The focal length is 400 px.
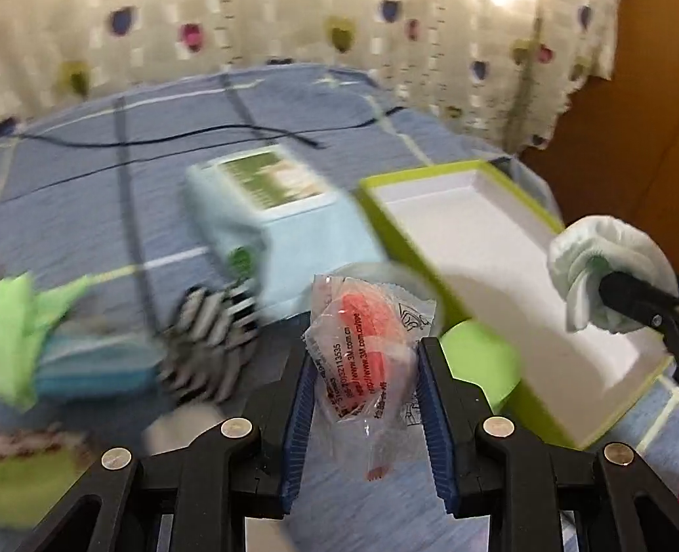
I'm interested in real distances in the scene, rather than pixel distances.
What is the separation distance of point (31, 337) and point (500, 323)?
0.31 meters

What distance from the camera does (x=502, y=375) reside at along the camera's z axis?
195 millimetres

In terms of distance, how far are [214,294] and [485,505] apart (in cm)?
18.0

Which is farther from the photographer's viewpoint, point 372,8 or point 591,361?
point 372,8

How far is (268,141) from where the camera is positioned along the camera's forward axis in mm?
442

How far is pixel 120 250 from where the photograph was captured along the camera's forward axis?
301 millimetres

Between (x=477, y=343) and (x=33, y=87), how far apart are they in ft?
2.08

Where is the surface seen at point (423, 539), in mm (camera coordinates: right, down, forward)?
(43, 144, 183)

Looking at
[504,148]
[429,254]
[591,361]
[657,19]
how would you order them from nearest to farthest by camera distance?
[591,361]
[429,254]
[657,19]
[504,148]

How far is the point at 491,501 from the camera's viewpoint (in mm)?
65

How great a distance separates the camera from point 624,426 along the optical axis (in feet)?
0.76

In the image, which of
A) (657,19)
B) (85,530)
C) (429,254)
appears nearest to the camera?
(85,530)

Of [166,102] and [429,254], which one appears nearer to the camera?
[429,254]

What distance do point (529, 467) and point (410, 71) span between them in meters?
0.84

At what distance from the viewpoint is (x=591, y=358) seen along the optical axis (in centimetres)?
27.1

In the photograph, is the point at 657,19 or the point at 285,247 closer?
the point at 285,247

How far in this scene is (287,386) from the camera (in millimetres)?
93

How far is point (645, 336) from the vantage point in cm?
27.0

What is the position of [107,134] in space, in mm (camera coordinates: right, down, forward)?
(-295, -170, 426)

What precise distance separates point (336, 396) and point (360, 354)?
0.01 metres

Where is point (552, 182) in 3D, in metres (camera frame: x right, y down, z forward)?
(0.617, -0.265, 1.033)

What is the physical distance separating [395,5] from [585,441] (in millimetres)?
676

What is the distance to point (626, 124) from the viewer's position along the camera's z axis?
764 millimetres
